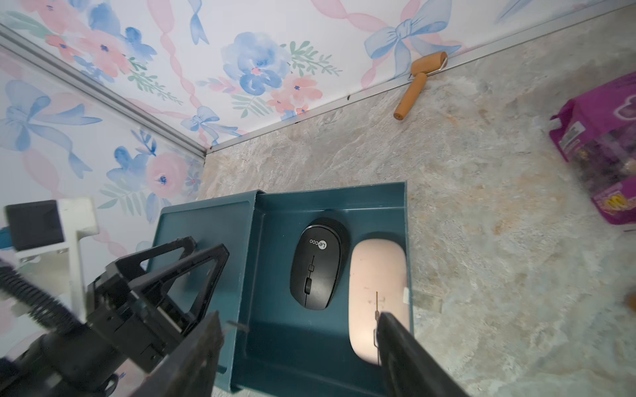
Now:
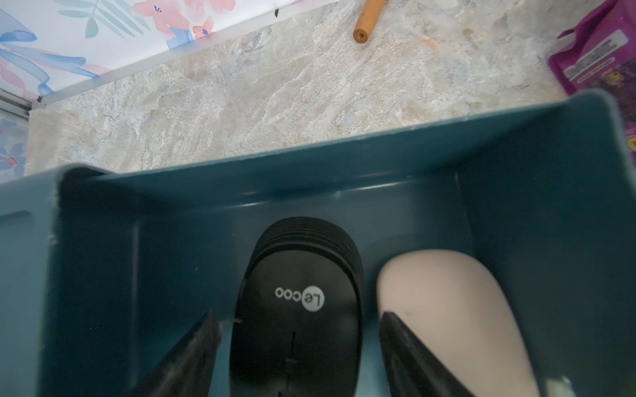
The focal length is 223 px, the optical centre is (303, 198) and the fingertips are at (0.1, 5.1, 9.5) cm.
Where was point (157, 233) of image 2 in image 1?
[269, 221]
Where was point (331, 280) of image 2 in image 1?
[330, 239]
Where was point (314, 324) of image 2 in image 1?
[322, 253]
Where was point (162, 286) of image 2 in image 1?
[268, 243]
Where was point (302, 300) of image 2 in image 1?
[318, 244]
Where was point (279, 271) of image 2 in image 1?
[311, 233]
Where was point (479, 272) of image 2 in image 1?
[396, 249]
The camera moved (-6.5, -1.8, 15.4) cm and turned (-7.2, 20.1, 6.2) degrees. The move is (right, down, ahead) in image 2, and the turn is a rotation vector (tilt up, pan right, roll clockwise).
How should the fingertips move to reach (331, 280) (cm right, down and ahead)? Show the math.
In image 1: (330, 239)
Lens distortion: small
With the camera's turn undone = (330, 239) rotated by (7.2, -20.1, -6.2) degrees = (254, 212)
Shift in x = 254 - 331 = -77 px
Pixels from centre = 254 - 303 = -49 px
Depth = (focal length * move right - pixels from centre * move ahead) / shift = (223 * (-6.5) - (-49) * 15.4) / (-77) = (-1449.5 - (-754.6)) / (-77) = -694.9 / (-77) = 9.0 cm
Right of the camera ~ 1.1 cm
Down from the camera ~ 3.1 cm
From the fingertips = (right, down, depth) - fingertips = (1.1, 3.1, 9.0) - (0.1, 5.1, 9.5) = (1.0, -2.0, -0.5) cm
Is that point where the fingertips would close? no
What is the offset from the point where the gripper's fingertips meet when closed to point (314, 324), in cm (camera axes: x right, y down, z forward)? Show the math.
In image 1: (322, 253)
Lens distortion: small
With the camera's turn undone = (322, 253) rotated by (7.2, -20.1, -6.2) degrees = (247, 227)
Shift in y = 227 - 324 = -97 px
Pixels from centre = 227 - 198 = 29 px
Depth = (focal length * move down - pixels from centre * move ahead) / shift = (223 * (-1.8) - 29 * 15.4) / (-97) = (-401.4 - 446.6) / (-97) = -848 / (-97) = 8.7 cm
Right of the camera ~ 0.4 cm
Down from the camera ~ 4.6 cm
From the fingertips = (right, down, depth) - fingertips = (0.4, 4.6, 8.7) - (0.1, 5.1, 9.5) = (0.3, -0.5, -0.8) cm
Is that point where the fingertips would close? yes
